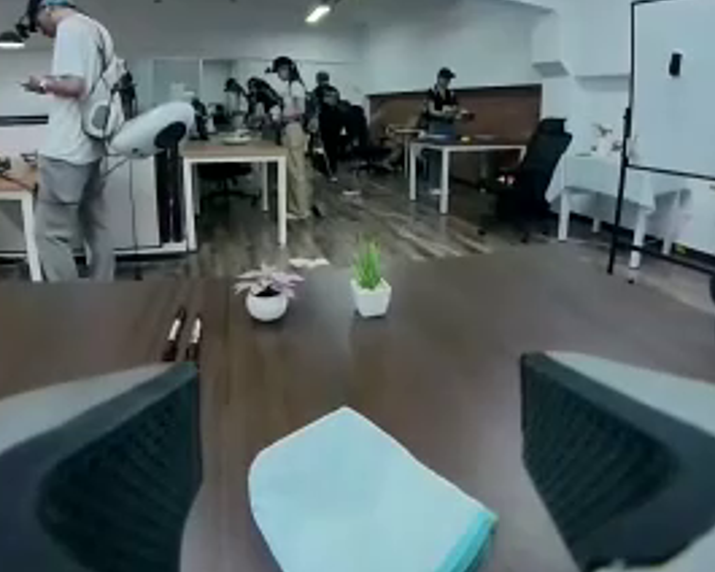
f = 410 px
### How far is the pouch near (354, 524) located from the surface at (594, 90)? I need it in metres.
roughly 3.67 metres

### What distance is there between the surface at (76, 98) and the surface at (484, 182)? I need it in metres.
Best guess: 3.63 metres.

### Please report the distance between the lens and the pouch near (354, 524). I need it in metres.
I'd estimate 0.32 metres.

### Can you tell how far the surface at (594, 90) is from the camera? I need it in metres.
The camera is 2.84 metres from the surface at (594, 90).

